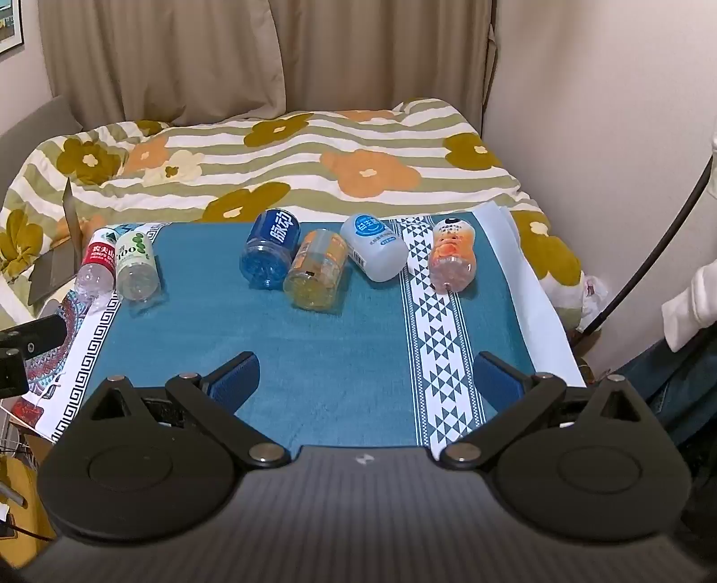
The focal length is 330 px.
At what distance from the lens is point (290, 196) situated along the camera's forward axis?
79.1cm

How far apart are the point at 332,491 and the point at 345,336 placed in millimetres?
314

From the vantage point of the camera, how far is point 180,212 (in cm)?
83.5

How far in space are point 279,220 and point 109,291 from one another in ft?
0.909

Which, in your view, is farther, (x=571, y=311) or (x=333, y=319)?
(x=571, y=311)

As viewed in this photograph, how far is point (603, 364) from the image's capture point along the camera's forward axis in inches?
27.70

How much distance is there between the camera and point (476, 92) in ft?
4.169

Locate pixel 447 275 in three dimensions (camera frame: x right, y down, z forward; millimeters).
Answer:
(99, 0, 381)

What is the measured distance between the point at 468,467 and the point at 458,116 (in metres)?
1.341

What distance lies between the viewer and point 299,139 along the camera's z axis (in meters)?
1.015

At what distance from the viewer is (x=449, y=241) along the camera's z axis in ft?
1.263

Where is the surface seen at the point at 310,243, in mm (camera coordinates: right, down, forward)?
(-59, -36, 379)

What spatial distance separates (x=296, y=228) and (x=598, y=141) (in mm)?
815

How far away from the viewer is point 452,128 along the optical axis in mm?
1121

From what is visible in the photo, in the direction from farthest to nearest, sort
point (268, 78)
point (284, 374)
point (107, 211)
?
1. point (268, 78)
2. point (107, 211)
3. point (284, 374)

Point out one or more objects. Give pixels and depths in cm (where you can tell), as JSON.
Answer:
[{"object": "red-label cup", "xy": [94, 269], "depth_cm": 35.5}, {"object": "half-open laptop", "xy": [57, 264]}, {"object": "white-green cup", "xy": [136, 264], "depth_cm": 35.5}, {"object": "blue cloth", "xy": [314, 350], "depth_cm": 34.7}, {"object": "white-blue cup", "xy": [374, 251], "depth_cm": 38.0}, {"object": "flowered striped duvet", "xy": [290, 152], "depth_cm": 96.4}]

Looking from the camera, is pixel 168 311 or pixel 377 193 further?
pixel 377 193

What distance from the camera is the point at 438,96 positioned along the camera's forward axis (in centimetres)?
142.4
